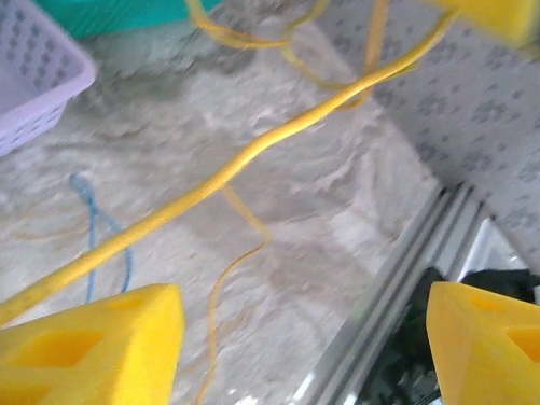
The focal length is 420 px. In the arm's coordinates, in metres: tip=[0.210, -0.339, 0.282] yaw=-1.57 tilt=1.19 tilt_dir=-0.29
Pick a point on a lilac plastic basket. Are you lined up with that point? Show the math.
Lilac plastic basket: pixel (16, 68)
Where the gripper would land if it went straight down: below the picture
Gap right in the picture ~ -0.112 m
Gap up in the picture ~ 0.222 m
Picture right, in the arm's axes = (cos(yaw), sin(yaw)) = (cos(-1.57), sin(-1.57)) = (0.001, -1.000)
Picture up, in the arm's axes = (-sin(yaw), cos(yaw)) = (1.000, 0.001)
Move = gap right * picture right + gap up * picture up = -0.112 * (0.001, -1.000) + 0.222 * (1.000, 0.001) = (0.222, 0.112) m
Goal = tip + move = (0.210, -0.339) + (0.222, 0.112) = (0.432, -0.227) m
Length of the move = sqrt(0.222**2 + 0.112**2) = 0.249 m
Lined up (within 0.02 m)? 0.249 >= 0.02, so no
